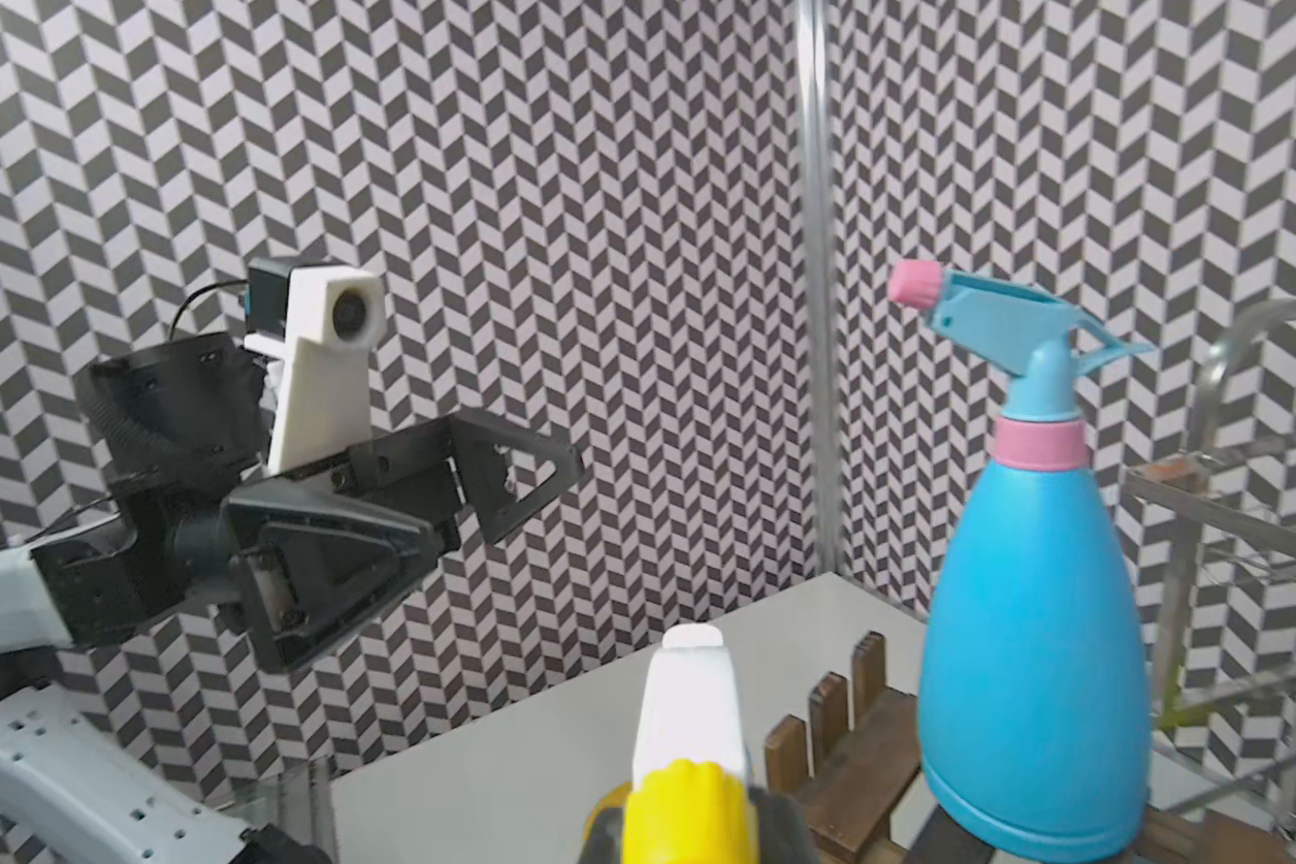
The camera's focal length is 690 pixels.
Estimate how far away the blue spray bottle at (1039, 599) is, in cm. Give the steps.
Physical span ≈ 18.5 cm
Endpoints: (1018, 286), (1057, 863)
Apparent span = √((1057 − 1018)² + (863 − 286)²) = 578 px
Distance = focal length × physical span ÷ apparent span = 690 × 18.5 ÷ 578 = 22.1 cm
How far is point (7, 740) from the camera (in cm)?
40.6
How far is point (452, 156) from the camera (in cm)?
71.1
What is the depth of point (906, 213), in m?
0.764
